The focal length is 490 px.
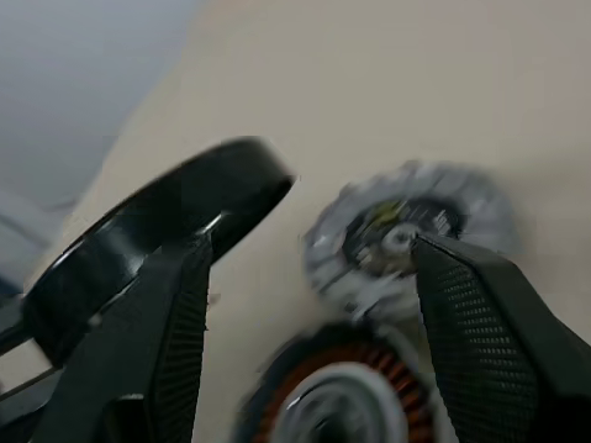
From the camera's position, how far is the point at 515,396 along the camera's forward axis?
6.8 cm

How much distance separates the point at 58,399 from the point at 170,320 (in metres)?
0.017

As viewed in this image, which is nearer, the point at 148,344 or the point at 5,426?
the point at 148,344

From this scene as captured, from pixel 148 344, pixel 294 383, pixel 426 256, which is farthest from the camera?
pixel 294 383

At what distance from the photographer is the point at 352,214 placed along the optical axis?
0.237 metres

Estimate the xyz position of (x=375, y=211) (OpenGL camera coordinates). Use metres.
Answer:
(0.037, 0.005, -0.233)

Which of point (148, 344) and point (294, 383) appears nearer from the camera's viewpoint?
point (148, 344)

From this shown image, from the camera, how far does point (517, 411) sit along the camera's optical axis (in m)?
0.068

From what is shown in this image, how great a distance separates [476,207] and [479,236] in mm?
14

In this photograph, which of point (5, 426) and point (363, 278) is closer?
point (5, 426)

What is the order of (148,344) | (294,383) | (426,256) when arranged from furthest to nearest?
(294,383) → (426,256) → (148,344)

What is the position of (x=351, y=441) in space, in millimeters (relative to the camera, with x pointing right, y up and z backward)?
(19, -77, -178)

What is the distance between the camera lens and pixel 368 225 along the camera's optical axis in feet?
0.754

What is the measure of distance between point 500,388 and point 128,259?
0.086m

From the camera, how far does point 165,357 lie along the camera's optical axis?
0.064 metres

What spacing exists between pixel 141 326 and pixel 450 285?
5.3 centimetres

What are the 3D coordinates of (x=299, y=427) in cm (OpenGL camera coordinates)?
(0.1, -8.0, -19.4)

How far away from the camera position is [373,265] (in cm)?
21.2

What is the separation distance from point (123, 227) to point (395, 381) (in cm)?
11.3

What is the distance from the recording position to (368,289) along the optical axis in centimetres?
20.3

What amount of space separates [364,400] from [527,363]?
125mm

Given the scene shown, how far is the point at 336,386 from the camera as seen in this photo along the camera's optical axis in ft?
0.636

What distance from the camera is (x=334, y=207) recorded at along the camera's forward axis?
0.796 ft
